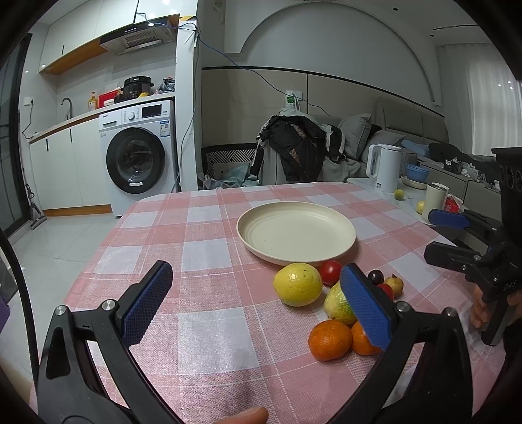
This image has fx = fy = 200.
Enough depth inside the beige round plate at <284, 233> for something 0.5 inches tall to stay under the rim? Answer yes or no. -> Yes.
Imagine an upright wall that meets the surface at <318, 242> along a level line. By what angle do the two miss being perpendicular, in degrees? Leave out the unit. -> 1
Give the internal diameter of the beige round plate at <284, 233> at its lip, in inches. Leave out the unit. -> 7.4
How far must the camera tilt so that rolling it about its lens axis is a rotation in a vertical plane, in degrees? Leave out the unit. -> 25
